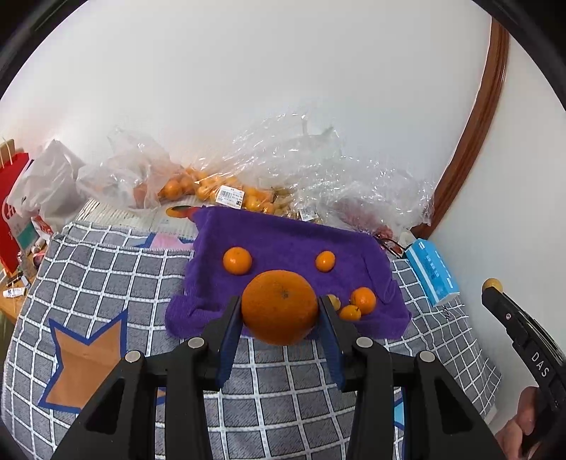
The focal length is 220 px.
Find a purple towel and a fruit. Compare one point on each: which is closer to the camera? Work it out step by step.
Purple towel: pixel (278, 243), depth ≈ 38.4 cm
Fruit: pixel (279, 309), depth ≈ 10.0 cm
Compare the depths: 10.0 < 38.4
Closer to the camera: fruit
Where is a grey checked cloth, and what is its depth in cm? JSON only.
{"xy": [279, 406], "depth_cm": 19.2}
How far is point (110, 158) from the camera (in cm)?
22.9
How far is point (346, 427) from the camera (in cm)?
17.9
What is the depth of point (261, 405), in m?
0.19
